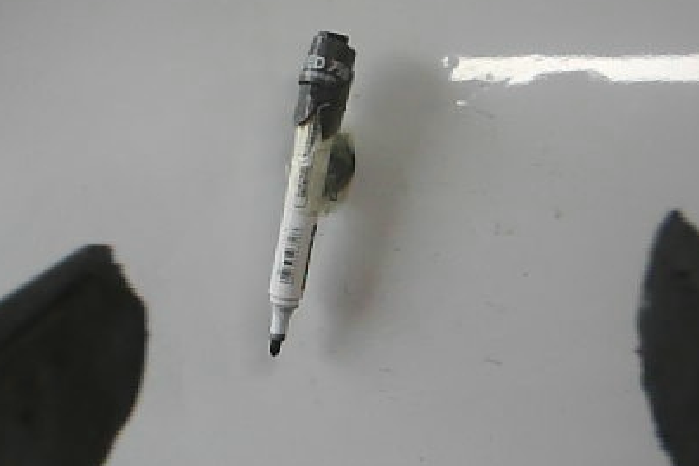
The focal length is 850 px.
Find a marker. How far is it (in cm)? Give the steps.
Location: (329, 66)
Endpoints: (271, 354), (334, 34)
Apparent size = √((334 − 271)² + (354 − 34)²) = 326 px
Real size ≈ 13.7 cm
Distance = focal length × real size ÷ apparent size = 850 × 13.7 ÷ 326 = 35.7 cm
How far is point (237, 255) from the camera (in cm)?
37.6
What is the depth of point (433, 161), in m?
0.38
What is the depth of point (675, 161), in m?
0.37
